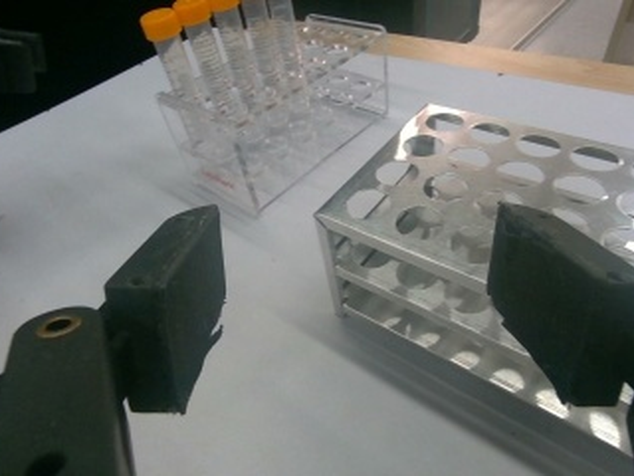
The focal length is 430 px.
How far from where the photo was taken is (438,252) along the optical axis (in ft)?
0.510

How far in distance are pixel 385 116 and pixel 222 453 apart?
0.282 metres

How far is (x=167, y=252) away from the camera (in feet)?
0.265

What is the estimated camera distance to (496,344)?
0.521 ft

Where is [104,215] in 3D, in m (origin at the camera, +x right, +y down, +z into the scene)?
(-0.159, -0.017, 0.324)

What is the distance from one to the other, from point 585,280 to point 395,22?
1551mm

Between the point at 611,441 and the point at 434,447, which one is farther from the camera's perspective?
the point at 434,447

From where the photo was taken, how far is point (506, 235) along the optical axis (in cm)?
9.6

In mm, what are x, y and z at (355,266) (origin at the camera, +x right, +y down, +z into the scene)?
(18, 13, 195)

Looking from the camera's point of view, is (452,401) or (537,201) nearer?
(537,201)

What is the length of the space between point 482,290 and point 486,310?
27 mm

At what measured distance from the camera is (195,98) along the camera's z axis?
284 mm

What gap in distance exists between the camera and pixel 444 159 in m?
0.192

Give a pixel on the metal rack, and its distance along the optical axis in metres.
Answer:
(474, 246), 0.153 metres

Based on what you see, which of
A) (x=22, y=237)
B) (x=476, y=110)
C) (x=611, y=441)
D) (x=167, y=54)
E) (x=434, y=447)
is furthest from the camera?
(x=476, y=110)

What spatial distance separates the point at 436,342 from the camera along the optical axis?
193 mm

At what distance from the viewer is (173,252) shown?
8.1 centimetres

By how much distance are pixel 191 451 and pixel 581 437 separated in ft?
0.542
